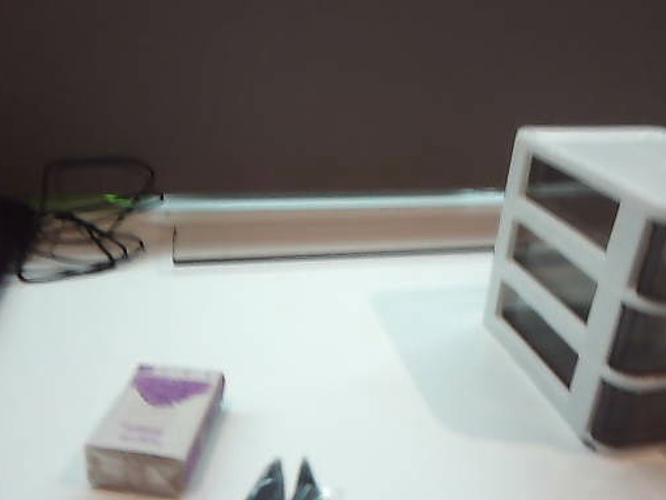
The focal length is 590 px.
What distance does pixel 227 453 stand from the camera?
1.133 ft

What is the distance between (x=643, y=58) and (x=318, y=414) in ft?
1.934

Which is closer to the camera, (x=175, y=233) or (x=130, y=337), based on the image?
(x=130, y=337)

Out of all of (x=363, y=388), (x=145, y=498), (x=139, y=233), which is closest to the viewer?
(x=145, y=498)

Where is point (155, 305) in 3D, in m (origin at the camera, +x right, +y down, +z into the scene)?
(-0.145, 0.045, 0.489)

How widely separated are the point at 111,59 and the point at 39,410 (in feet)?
1.202

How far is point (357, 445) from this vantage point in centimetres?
35.7

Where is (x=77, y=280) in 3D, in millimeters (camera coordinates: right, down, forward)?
(-220, 27, 521)

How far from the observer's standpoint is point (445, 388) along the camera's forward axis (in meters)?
0.411

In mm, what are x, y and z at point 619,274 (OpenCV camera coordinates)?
(158, 13, 324)

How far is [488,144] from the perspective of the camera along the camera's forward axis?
27.90 inches

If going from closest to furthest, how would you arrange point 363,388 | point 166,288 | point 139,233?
1. point 363,388
2. point 166,288
3. point 139,233

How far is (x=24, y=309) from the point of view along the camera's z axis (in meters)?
0.473

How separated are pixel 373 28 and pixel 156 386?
0.441m

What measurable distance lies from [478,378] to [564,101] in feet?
1.386

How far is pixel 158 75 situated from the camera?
0.609 metres

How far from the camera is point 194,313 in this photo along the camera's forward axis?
0.482 metres

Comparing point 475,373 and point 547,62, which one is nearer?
point 475,373

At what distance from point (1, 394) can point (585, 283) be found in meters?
0.372

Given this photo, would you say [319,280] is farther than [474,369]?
Yes

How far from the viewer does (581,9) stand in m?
0.653

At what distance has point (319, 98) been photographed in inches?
25.51
